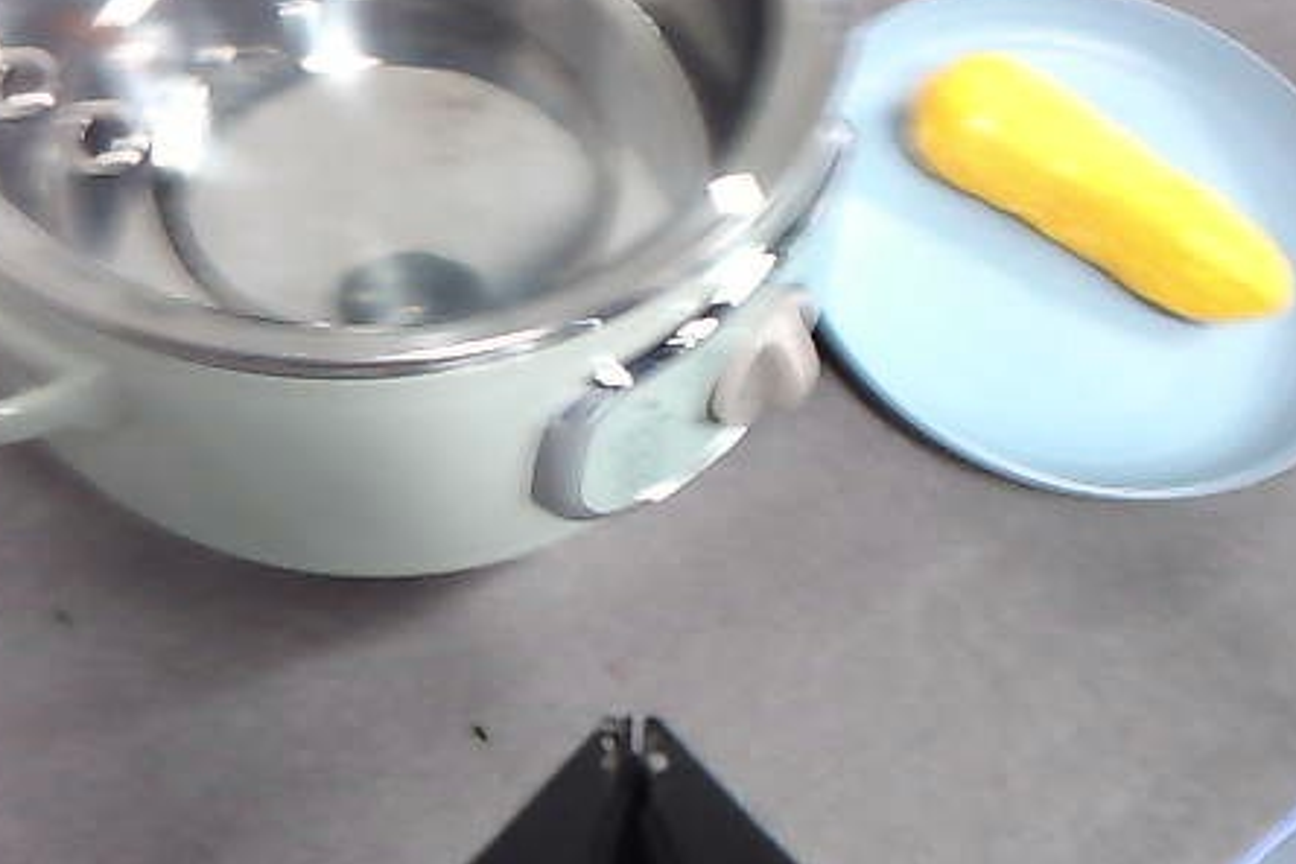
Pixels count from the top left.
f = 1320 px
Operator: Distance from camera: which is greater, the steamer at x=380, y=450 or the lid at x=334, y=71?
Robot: the lid
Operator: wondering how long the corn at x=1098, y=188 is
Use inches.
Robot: approx. 5 inches
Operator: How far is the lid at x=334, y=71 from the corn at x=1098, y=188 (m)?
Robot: approx. 0.24 meters
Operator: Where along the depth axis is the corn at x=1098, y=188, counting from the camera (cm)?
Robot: approx. 42 centimeters
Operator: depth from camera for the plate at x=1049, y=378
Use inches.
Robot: approx. 17 inches
